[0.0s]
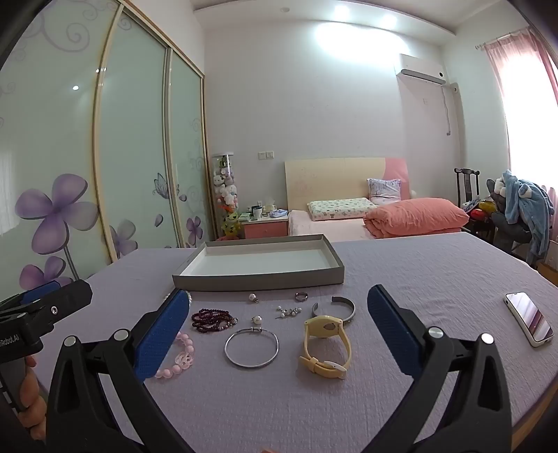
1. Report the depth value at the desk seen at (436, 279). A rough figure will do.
Approximately 0.3 meters
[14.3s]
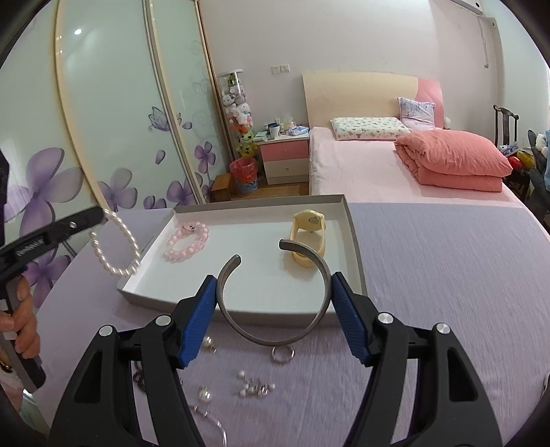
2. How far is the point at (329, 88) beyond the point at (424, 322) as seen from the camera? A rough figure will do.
Approximately 1.5 meters
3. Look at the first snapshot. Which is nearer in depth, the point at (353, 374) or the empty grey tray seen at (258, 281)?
The point at (353, 374)
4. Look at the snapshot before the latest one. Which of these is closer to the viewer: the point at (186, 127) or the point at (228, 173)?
The point at (186, 127)
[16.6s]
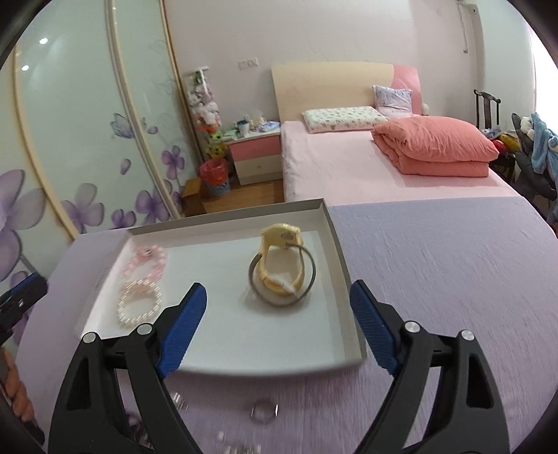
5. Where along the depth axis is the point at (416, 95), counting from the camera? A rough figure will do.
Approximately 1.5 meters
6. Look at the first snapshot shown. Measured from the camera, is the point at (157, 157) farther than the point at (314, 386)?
Yes
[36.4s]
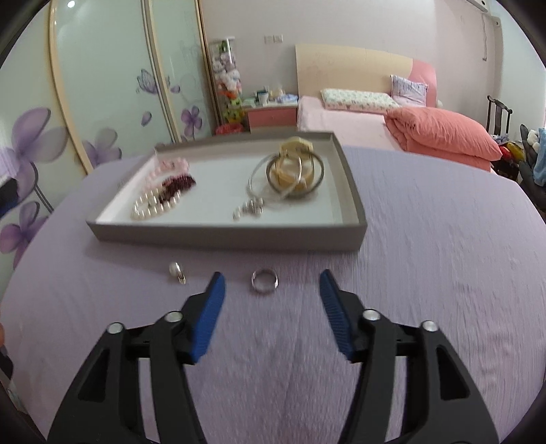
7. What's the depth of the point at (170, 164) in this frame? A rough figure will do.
Approximately 0.3 meters
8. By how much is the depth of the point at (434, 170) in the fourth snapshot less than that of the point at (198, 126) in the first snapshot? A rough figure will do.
1.8 meters
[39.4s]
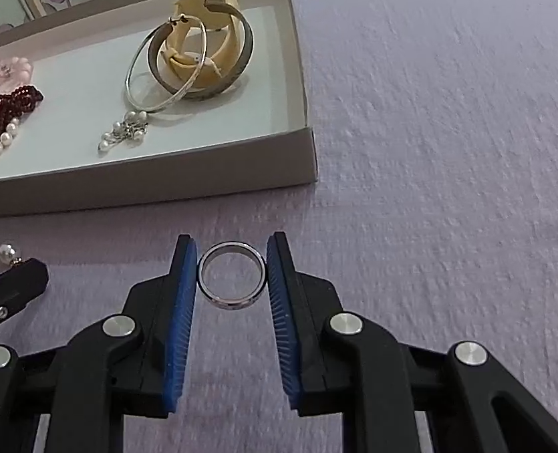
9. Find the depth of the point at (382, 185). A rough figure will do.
Approximately 0.2 meters
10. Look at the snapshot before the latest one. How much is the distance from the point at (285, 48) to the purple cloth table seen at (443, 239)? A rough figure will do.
Approximately 2.1 meters
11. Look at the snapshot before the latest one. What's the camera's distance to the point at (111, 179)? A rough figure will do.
Approximately 0.4 meters
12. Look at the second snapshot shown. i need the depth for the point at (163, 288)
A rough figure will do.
Approximately 0.3 meters
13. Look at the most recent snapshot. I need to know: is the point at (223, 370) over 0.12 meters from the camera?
Yes
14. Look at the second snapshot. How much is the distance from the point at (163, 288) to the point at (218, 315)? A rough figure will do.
Approximately 0.1 meters
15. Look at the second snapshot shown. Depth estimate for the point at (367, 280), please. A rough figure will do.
Approximately 0.2 meters
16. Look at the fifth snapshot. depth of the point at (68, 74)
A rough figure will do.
Approximately 0.3 meters
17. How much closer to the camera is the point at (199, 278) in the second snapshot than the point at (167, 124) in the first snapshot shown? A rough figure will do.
1.1 meters
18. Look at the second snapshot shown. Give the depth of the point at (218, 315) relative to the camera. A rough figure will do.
Approximately 0.2 meters
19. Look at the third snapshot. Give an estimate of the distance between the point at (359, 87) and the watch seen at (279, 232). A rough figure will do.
Approximately 2.0 meters
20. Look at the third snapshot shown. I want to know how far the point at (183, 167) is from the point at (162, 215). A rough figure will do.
Approximately 0.6 meters
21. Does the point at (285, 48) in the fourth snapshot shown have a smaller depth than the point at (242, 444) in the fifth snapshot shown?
No
